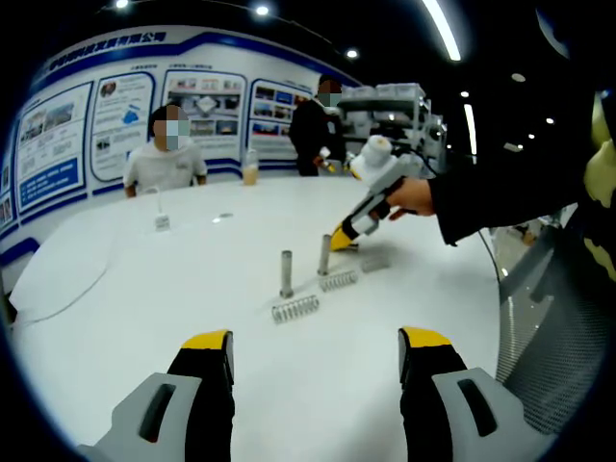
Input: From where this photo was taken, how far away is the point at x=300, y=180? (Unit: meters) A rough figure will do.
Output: 1.18 m.
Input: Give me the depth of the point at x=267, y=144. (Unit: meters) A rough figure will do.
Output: 2.32 m.
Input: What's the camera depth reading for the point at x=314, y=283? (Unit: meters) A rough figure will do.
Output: 0.27 m.
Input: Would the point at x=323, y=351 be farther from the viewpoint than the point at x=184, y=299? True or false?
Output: False.
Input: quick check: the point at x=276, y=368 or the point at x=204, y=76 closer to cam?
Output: The point at x=276, y=368.
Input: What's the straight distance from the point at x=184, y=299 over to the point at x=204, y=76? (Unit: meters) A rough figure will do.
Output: 2.33 m.
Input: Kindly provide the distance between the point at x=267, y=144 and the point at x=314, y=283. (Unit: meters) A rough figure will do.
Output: 2.44 m.
